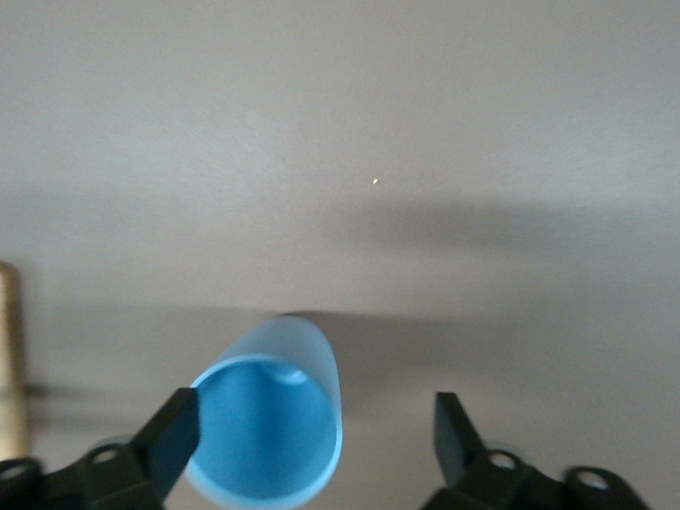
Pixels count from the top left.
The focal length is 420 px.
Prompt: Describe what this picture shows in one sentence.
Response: A light-blue cup sits between two black gripper fingers, with part of a tan object visible at the left edge.

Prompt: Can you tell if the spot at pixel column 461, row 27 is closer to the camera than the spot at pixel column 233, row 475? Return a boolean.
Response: false

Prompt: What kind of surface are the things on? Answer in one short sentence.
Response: They are on a plain, smooth grey surface.

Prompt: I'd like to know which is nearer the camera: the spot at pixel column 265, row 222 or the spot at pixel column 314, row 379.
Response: The spot at pixel column 314, row 379, it seems.

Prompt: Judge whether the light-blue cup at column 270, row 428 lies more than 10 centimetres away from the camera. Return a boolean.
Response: true

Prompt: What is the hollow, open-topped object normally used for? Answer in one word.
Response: Drinking

